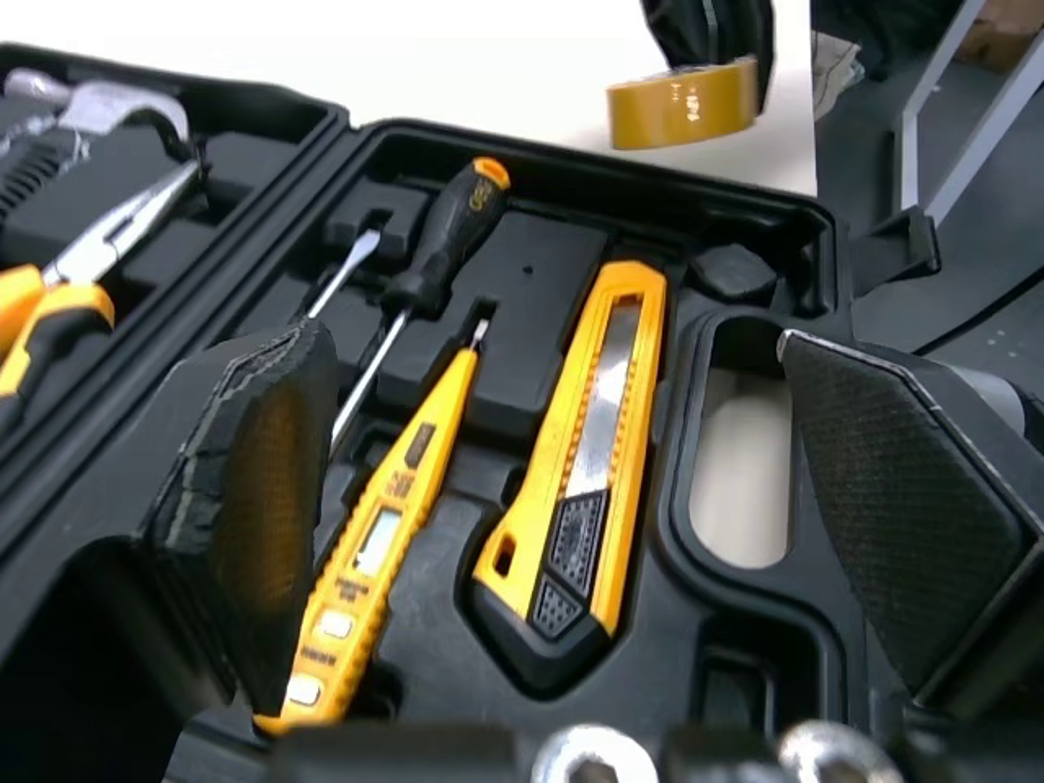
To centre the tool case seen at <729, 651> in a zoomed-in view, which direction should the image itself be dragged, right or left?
Left.
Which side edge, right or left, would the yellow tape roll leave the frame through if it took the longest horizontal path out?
Left.
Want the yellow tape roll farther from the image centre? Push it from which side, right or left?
Left.
